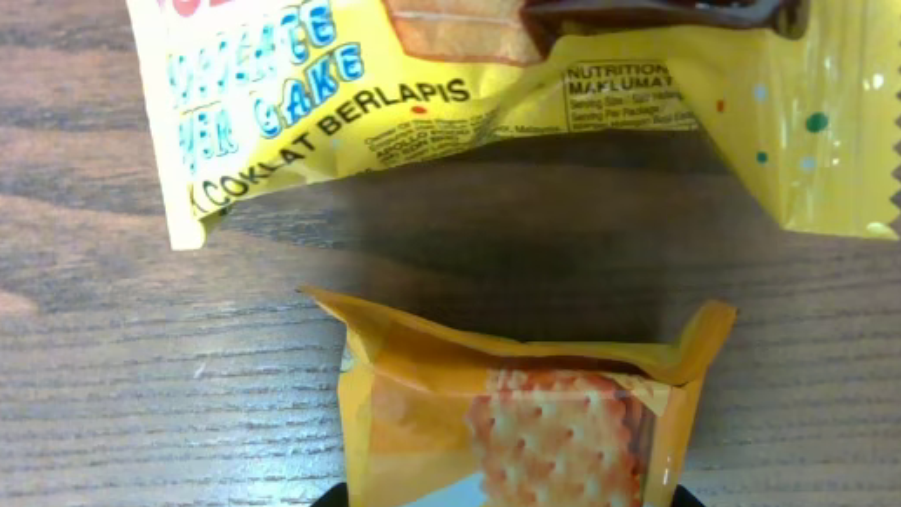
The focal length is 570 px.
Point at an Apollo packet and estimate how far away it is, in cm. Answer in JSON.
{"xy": [309, 89], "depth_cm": 6.8}
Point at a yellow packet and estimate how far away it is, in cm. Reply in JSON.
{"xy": [518, 438], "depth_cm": 7.6}
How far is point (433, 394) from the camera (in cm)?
7.6
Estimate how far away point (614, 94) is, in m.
0.081
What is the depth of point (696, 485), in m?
0.108
